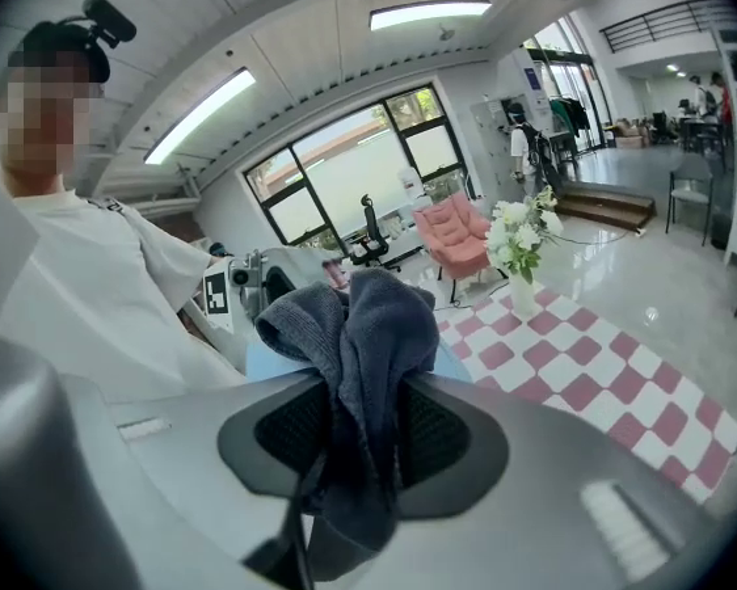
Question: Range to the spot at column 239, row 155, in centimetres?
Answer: 234.6 cm.

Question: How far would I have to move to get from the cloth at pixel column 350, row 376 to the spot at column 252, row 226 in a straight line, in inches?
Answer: 143.9 in.

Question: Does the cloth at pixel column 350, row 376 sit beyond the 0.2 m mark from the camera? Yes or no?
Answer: No.

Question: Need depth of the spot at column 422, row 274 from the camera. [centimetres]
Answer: 269.0 cm.

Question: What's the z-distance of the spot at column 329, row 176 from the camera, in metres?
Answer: 2.899 m.

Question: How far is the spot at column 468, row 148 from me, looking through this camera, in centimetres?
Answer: 253.0 cm.

